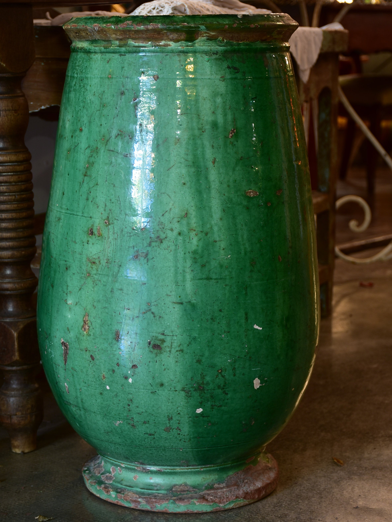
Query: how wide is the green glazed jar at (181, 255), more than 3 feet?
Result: no
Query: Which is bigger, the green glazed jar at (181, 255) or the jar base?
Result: the green glazed jar
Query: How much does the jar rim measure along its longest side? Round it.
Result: 1 foot
